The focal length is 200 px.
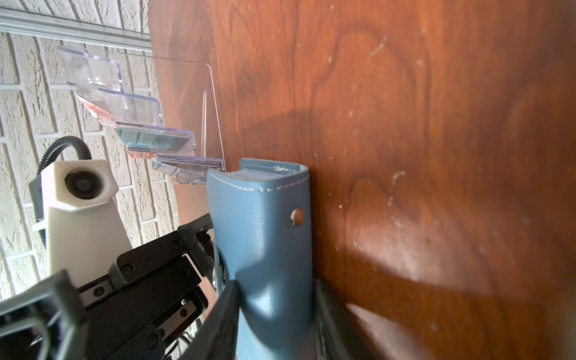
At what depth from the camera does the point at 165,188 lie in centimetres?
67.7

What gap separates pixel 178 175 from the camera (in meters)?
0.20

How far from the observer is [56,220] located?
0.13m

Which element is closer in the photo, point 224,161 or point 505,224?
point 505,224

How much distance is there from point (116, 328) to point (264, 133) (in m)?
0.14

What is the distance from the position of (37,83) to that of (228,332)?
31.08 inches

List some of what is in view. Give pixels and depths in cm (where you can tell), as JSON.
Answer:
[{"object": "credit cards", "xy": [256, 174]}, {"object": "metal snap stud", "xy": [296, 215], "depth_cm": 7.4}]

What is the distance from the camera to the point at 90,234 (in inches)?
5.62

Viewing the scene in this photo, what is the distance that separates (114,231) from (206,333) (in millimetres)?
136

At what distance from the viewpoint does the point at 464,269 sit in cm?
4.9

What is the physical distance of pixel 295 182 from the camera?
7.3 cm

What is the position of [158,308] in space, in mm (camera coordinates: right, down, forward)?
(-83, 87, 142)

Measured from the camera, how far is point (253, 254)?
0.250 ft

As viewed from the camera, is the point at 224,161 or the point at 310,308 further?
the point at 224,161

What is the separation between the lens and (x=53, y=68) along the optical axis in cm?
52.9

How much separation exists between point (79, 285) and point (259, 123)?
0.504 feet

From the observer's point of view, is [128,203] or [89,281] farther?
[128,203]

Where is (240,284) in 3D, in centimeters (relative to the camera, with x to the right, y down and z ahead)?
(-1.5, 4.3, 8.5)
